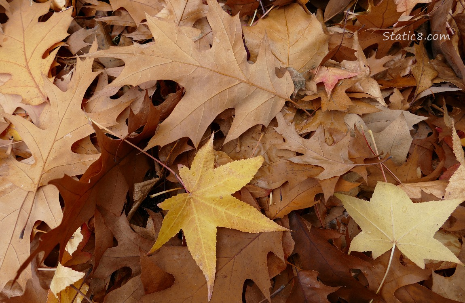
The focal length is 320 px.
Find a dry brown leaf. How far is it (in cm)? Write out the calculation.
Pixel: (290, 37)
Edge pixels: (243, 27), (327, 46)
Size in pixels = √((327 - 243)² + (46 - 27)²) = 86 px
True size ≈ 7.7 cm
Distance = focal length × true size / size in pixels = 320 × 7.7 / 86 = 28.7 cm
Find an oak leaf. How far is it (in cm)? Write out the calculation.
Pixel: (99, 189)
Edge pixels: (18, 274), (159, 114)
Size in pixels = √((159 - 18)² + (274 - 114)²) = 213 px
True size ≈ 16.3 cm
Distance = focal length × true size / size in pixels = 320 × 16.3 / 213 = 24.5 cm
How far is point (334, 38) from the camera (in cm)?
29.2
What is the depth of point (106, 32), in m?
0.32
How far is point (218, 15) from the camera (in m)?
0.26
